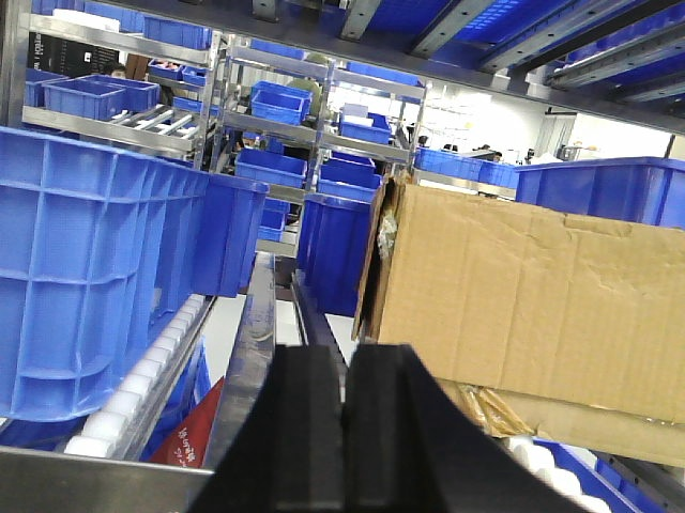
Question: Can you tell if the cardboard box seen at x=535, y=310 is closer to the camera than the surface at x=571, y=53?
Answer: yes

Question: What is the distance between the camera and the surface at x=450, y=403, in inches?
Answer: About 3.6 in from the camera.

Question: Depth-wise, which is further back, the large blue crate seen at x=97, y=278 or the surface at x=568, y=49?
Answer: The surface at x=568, y=49 lies farther out.

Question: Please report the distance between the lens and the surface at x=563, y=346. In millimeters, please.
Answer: 434 mm, roughly.

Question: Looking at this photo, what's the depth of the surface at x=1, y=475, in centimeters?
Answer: About 23.9 cm.

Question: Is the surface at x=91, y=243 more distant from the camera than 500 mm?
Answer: no

